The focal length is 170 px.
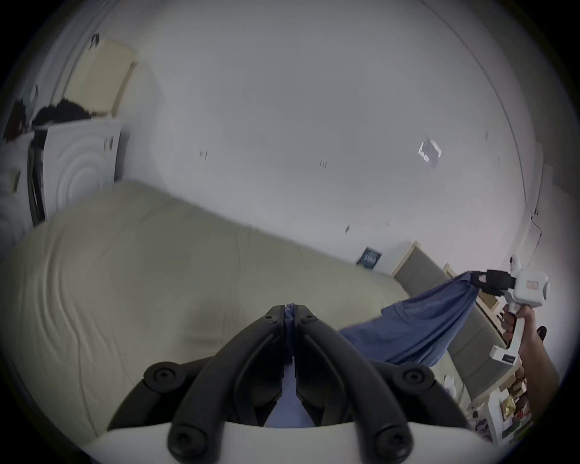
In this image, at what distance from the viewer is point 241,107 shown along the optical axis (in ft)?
2.370

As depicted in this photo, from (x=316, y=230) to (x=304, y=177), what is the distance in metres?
0.341

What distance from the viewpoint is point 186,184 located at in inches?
33.73

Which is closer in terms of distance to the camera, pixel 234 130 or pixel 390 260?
pixel 234 130

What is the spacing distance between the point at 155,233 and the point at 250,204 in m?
0.537

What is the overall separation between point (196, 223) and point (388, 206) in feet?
3.905

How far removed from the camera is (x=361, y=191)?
0.987m

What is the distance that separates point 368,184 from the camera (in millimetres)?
970

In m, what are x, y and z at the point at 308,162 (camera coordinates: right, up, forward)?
(0.102, 0.384, 0.892)

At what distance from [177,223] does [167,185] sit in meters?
0.321

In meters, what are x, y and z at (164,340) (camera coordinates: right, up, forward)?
(-0.310, -0.266, 0.291)

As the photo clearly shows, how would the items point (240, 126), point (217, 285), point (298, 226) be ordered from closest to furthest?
1. point (217, 285)
2. point (240, 126)
3. point (298, 226)

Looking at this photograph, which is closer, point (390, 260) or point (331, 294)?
point (331, 294)

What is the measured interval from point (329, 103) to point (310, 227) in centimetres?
74.6

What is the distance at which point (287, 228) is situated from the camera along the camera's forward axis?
1.042 meters

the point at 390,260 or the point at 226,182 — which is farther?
the point at 390,260

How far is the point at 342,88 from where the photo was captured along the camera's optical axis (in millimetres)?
712

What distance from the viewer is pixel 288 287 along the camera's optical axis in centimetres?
72.7

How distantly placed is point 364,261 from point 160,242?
1.291 metres

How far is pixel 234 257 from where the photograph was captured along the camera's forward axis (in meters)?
0.733

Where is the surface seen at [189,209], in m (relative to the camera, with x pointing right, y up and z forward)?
(-0.589, 0.137, 0.886)

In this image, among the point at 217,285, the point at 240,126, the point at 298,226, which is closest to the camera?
the point at 217,285

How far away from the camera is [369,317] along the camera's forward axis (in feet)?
2.461
